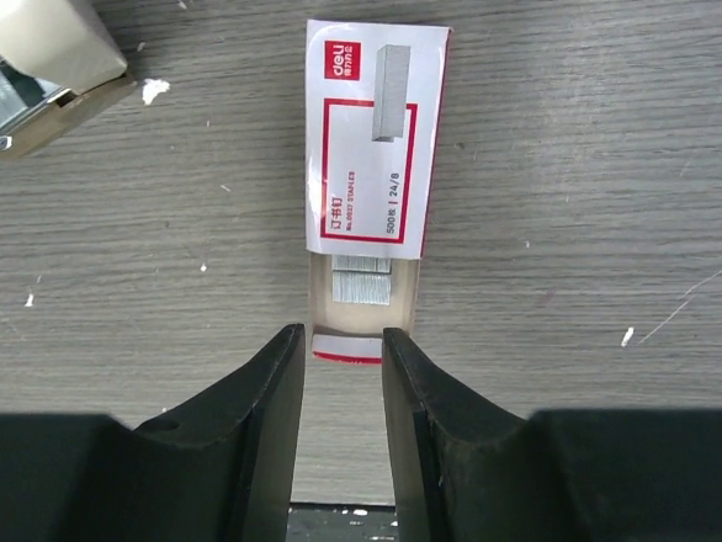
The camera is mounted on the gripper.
Q: Give me the depth of the spot at (234, 410). Answer in metres. Number only.
A: 0.082
Q: distance camera the spot at (35, 383)
Answer in metres. Number only.
A: 0.214
Q: the spot at (519, 260) further from lens than the spot at (592, 452)
A: Yes.
Q: What distance is there between the spot at (592, 452) and the spot at (234, 410)? Answer in metres. Number only.
A: 0.063
Q: depth from camera for the spot at (505, 138)
Answer in metres. Number only.
A: 0.152
Q: How far is the spot at (297, 173) from me, looking through this camera? Answer in metres. Number only.
A: 0.161
Q: how far is the spot at (35, 383) from the spot at (505, 138) in real life
Answer in metres. Number only.
A: 0.224
